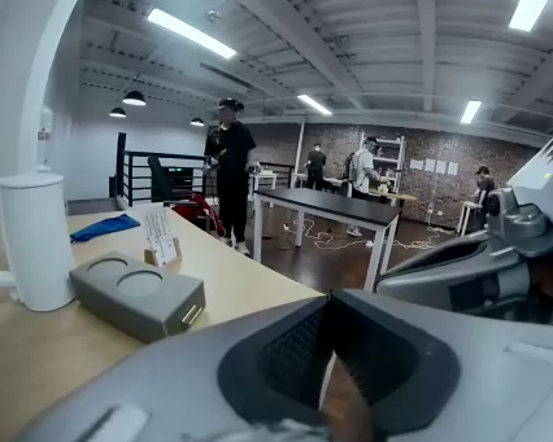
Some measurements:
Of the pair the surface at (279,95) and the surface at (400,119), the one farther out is the surface at (279,95).
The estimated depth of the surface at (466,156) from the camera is 283 cm.
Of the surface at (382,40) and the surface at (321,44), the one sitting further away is the surface at (321,44).
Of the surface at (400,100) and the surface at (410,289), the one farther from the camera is the surface at (400,100).
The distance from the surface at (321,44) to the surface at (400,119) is 271 cm.
